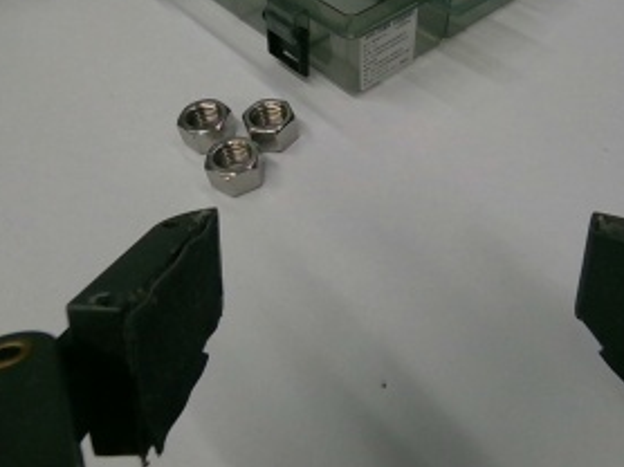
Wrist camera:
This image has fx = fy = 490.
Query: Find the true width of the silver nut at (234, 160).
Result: About 2.0 centimetres
